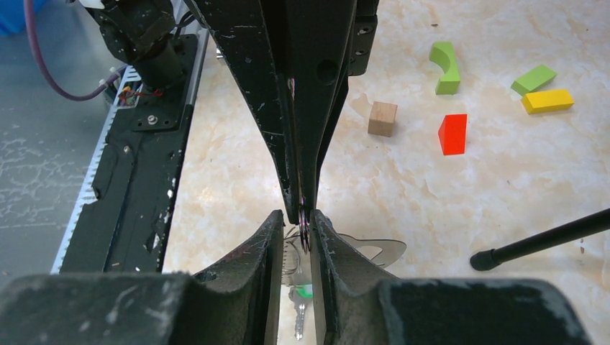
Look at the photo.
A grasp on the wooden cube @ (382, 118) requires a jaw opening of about 3.0 cm.
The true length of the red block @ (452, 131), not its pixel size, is 4.8 cm.
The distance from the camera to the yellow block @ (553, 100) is 38.5 cm.
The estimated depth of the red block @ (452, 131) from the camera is 36.9 cm.
